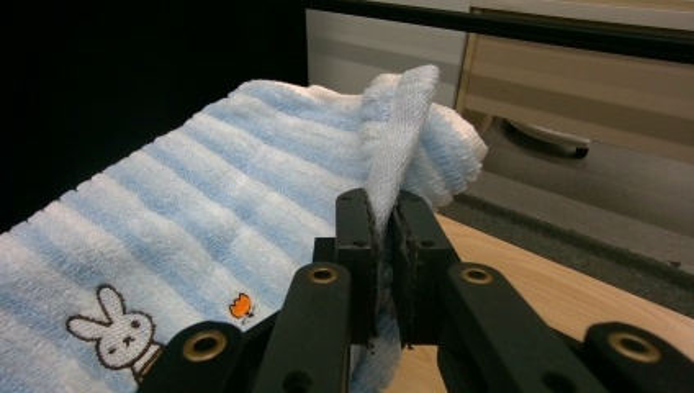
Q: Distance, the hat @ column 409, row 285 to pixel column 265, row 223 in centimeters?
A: This photo doesn't show any hat.
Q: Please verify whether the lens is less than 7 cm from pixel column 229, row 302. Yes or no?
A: No.
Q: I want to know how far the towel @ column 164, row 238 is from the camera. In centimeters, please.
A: Depth: 13.2 cm.
